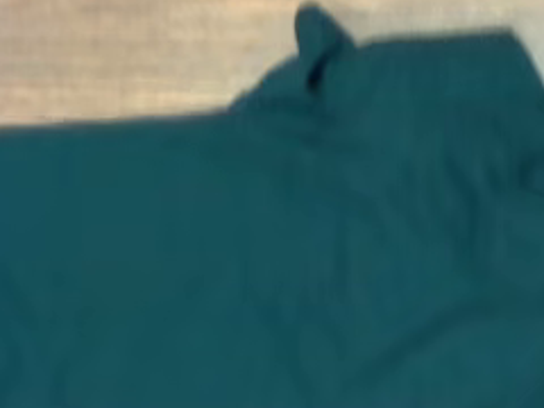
How far away from the viewer does the surface at <162, 44> sit? 481 mm.
How far off is the surface at <402, 78> from whoever took this picture? 415 mm.
Could you estimate how far the surface at <463, 225> is from the camera? 385 mm.
Which is at less depth: the surface at <21, 243> or the surface at <400, 289>? The surface at <400, 289>.
Depth reading at the surface at <187, 300>? 424 mm.
